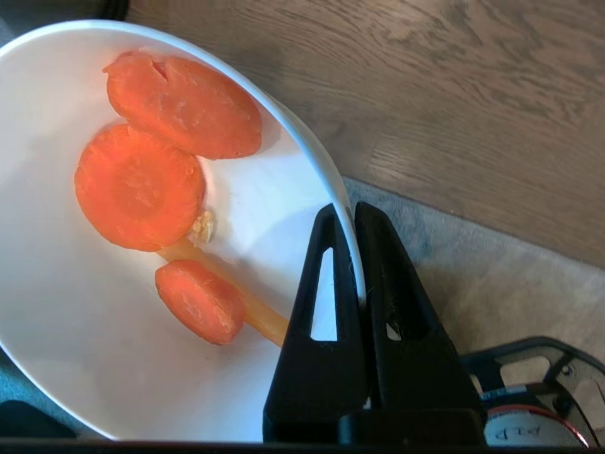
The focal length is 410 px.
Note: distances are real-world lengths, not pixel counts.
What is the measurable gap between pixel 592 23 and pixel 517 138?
18.0 centimetres

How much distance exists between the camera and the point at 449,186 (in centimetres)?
69.5

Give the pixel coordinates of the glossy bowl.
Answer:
(9,252)

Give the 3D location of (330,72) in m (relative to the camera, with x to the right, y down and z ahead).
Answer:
(0.044, -0.240, 0.629)

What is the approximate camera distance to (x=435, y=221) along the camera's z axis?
727 mm

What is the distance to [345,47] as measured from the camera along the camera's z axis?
61.0 cm

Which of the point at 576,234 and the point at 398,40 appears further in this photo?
the point at 576,234

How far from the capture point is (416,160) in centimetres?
67.9

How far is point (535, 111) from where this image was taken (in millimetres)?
618

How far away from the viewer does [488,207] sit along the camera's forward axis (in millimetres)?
705

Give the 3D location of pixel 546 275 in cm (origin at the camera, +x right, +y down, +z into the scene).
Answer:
(47.0, 9.4, 75.6)

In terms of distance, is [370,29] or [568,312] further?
[568,312]

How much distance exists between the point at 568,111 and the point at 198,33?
1.921ft

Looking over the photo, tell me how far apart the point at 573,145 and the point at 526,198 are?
0.11 meters

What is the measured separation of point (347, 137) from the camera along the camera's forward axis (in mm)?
674

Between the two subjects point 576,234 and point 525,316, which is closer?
point 576,234

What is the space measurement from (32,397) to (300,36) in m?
1.14

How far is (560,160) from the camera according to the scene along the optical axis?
0.65 m
